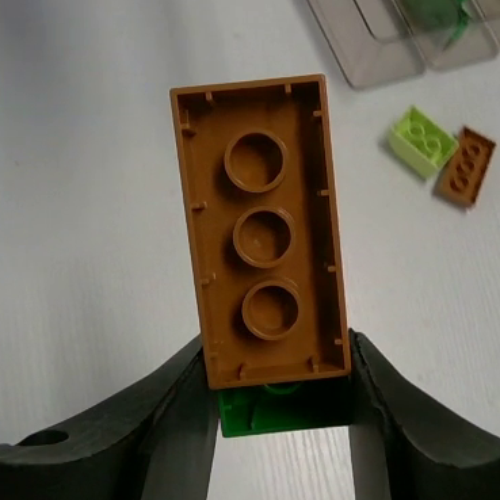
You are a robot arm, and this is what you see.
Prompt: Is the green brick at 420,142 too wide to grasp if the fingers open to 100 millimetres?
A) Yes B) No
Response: B

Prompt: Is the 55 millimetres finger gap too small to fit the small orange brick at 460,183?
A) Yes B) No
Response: B

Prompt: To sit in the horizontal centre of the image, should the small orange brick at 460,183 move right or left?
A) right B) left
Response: B

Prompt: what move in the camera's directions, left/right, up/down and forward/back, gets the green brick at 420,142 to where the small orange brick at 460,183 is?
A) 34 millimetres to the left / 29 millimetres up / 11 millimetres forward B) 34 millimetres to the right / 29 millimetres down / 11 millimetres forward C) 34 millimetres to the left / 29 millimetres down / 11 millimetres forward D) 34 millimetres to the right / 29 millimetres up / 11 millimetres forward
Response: B

